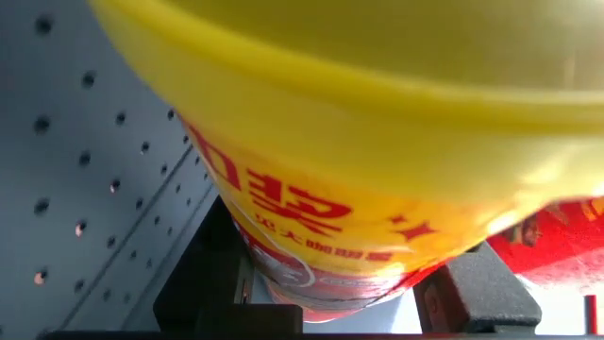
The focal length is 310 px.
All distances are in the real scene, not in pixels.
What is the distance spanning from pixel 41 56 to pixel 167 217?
127 mm

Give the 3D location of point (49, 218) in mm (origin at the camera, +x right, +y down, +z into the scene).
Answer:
(-109, 20, 133)

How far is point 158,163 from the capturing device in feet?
0.618

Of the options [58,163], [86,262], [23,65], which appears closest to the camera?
[23,65]

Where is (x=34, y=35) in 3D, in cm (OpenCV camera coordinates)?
(-9.2, -4.7, 10.6)

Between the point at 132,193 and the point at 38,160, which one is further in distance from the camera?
the point at 132,193

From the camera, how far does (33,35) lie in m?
0.106

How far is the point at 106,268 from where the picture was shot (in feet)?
0.573

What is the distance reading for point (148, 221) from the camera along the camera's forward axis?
0.197 metres

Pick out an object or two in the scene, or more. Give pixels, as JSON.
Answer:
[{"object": "can", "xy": [378, 142]}]

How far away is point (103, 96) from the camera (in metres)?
0.139

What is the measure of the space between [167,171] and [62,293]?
83 millimetres

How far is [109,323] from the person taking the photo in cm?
19.1

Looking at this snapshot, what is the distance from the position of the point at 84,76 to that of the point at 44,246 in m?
0.077

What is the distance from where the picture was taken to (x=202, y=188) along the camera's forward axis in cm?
24.6

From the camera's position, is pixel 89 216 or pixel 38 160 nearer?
pixel 38 160

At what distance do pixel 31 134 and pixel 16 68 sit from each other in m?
0.024

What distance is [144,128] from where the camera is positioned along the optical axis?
0.169 metres
